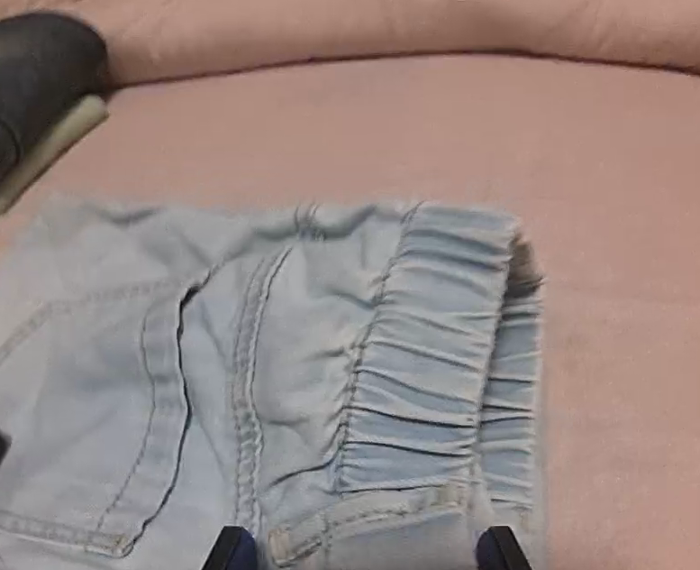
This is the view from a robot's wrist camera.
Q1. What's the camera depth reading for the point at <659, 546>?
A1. Around 0.102 m

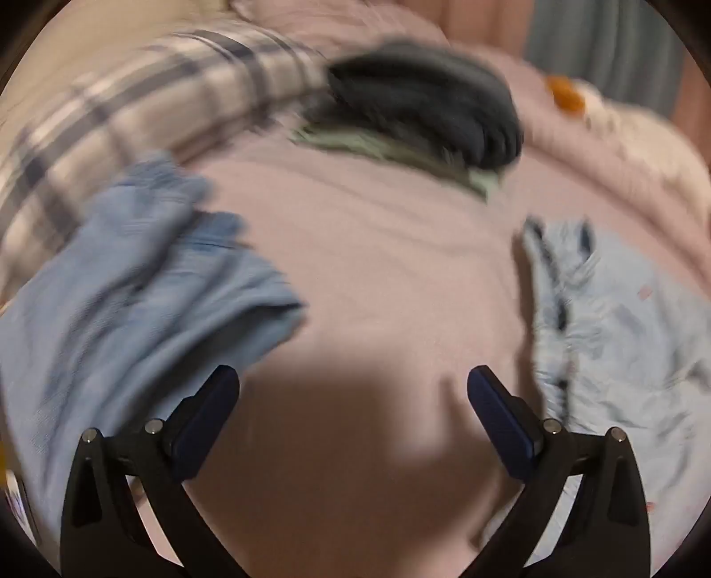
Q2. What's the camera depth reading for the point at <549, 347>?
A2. Around 0.139 m

